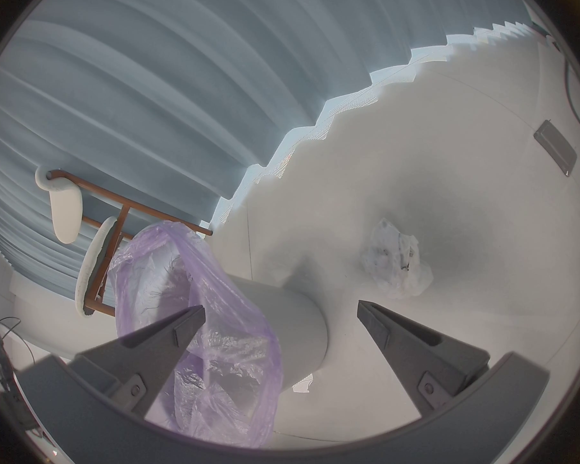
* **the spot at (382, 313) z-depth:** 7.6 cm.
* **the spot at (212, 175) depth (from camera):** 58.3 cm.
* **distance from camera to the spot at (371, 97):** 41.6 cm.
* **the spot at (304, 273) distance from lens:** 36.3 cm.
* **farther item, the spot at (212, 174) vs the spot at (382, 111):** The spot at (212, 174).
